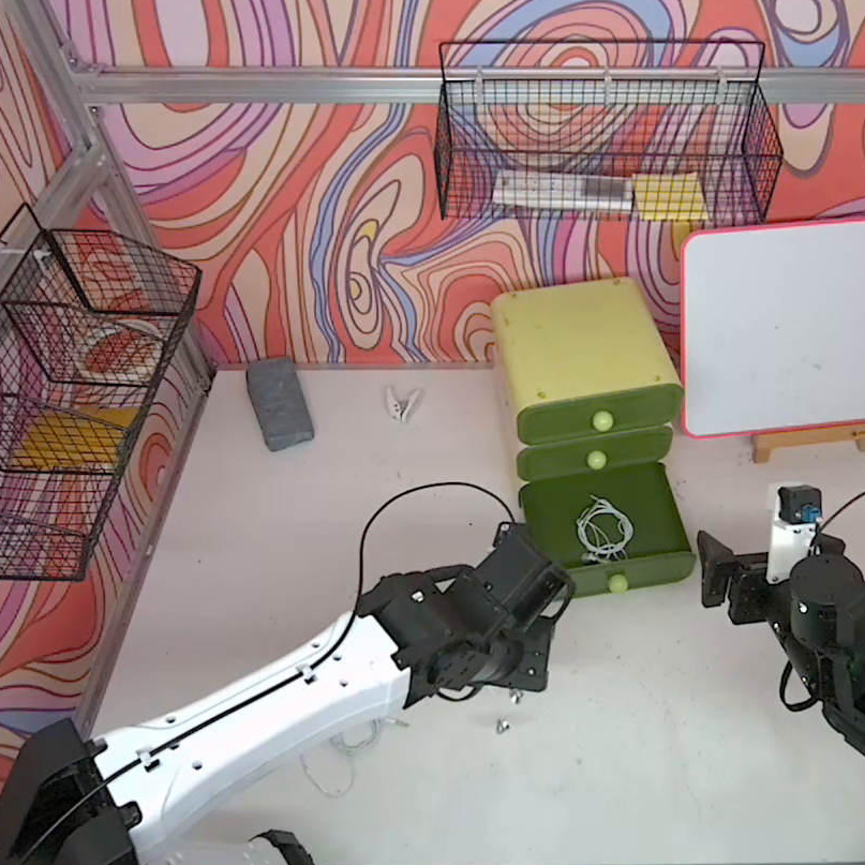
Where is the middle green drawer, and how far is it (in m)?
(568, 459), 0.962 m
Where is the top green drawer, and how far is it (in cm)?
(616, 411), 90.6 cm
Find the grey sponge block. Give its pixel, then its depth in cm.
(284, 418), 113.3 cm
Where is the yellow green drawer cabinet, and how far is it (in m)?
(595, 344), 0.943 m
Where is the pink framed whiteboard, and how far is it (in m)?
(802, 325), 1.031 m
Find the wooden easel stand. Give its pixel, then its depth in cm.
(864, 435), 107.8 cm
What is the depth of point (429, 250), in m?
1.108
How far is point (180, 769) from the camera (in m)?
0.434
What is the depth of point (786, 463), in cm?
110.1
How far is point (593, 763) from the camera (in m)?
0.851
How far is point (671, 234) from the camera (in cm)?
108.9
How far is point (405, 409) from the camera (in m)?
1.147
